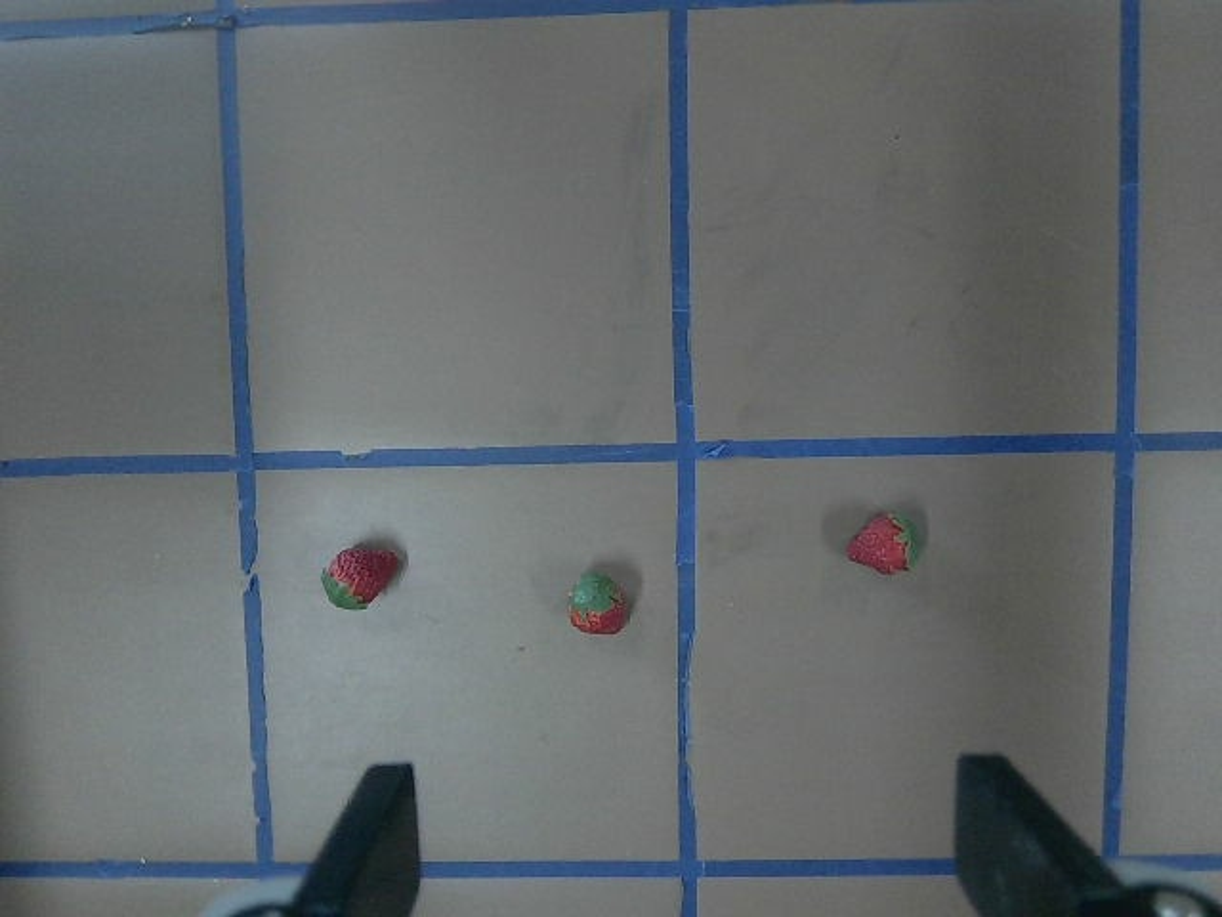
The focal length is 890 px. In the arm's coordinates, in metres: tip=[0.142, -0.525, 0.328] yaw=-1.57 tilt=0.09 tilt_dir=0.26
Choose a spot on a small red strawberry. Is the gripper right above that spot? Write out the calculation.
Small red strawberry: at (884, 545)
Spot straight below the gripper: (656, 555)
Error right in the picture ~ 0.117 m
Error up in the picture ~ 0.008 m
Picture right, in the arm's axes = (cos(yaw), sin(yaw)) = (cos(-1.57), sin(-1.57)) = (0.001, -1.000)
Picture up, in the arm's axes = (-sin(yaw), cos(yaw)) = (1.000, 0.001)
Move = error right * picture right + error up * picture up = 0.117 * (0.001, -1.000) + 0.008 * (1.000, 0.001) = (0.008, -0.117) m
Target = tip + move = (0.142, -0.525) + (0.008, -0.117) = (0.150, -0.642) m
Length of the move = sqrt(0.008**2 + (-0.117)**2) = 0.117 m
Lined up (within 0.02 m)? 0.117 >= 0.02, so no
